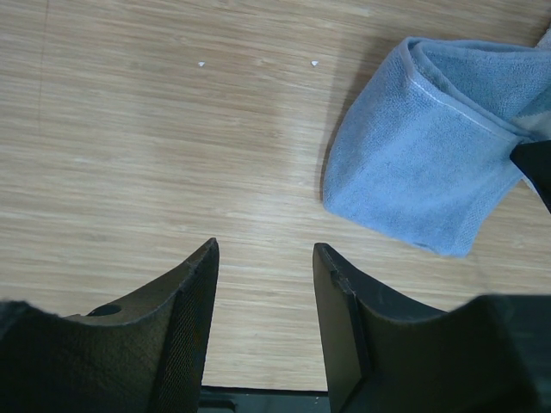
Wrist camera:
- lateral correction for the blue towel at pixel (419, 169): right
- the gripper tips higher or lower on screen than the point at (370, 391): higher
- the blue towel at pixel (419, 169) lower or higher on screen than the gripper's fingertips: higher
